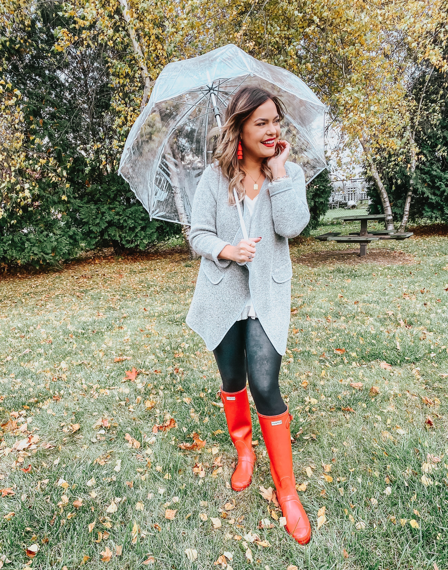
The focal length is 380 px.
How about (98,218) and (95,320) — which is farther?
(98,218)

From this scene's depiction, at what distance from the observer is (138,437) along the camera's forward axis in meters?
2.77

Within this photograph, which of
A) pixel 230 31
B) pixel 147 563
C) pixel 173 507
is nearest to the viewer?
pixel 147 563

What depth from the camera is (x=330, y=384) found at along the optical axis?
3.32 m

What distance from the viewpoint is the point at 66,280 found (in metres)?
9.59

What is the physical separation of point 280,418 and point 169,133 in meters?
1.89

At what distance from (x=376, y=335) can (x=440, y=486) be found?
230 centimetres

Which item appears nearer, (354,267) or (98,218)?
(354,267)

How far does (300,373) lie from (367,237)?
640 centimetres

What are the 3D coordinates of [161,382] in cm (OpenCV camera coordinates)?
(-59, 92, 359)

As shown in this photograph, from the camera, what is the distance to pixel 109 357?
4.28 meters

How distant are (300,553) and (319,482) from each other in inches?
19.4

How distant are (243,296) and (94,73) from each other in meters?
11.7

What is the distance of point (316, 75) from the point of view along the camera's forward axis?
26.8ft

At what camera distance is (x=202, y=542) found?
1.92 m

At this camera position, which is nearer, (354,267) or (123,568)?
(123,568)

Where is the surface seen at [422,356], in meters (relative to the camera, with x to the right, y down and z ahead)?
(1.91, 0.69, 3.67)

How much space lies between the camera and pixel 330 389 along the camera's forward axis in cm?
324

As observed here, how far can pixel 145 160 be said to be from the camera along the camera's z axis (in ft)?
8.36

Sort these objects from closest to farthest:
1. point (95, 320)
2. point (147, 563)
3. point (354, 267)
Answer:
1. point (147, 563)
2. point (95, 320)
3. point (354, 267)

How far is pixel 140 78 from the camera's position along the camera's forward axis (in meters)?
9.48

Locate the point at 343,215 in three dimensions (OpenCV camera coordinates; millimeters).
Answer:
(7229, -4223, 23156)

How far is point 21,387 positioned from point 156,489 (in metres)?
2.08
